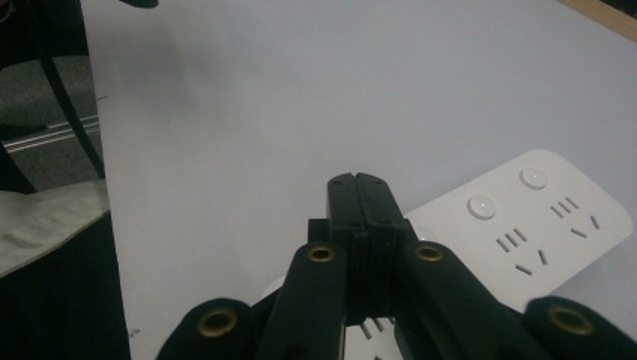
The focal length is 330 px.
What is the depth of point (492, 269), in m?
0.159
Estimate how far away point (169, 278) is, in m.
0.184
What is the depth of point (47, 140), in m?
1.027
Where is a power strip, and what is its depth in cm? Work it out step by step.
Pixel: (528, 218)
Endpoints: (487, 174), (563, 281)
Size in pixels = √((563 − 487)² + (281 − 174)²) = 131 px
Physical size ≈ 6.7 cm
Depth = focal length × physical size / size in pixels = 330 × 6.7 / 131 = 16.9 cm
